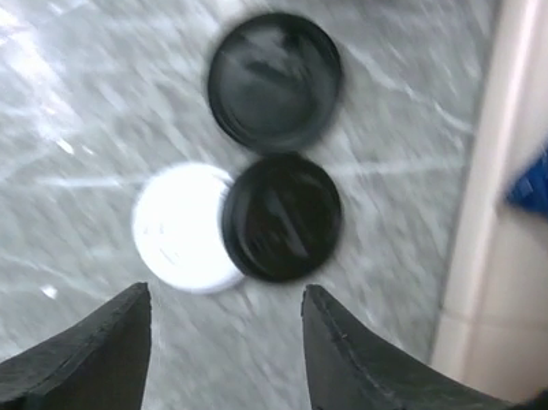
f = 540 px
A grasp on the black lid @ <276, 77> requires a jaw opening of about 9 cm.
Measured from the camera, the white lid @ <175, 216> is 36 cm away.
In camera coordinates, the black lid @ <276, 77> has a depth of 36 cm.
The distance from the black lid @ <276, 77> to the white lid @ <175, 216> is 12 cm.
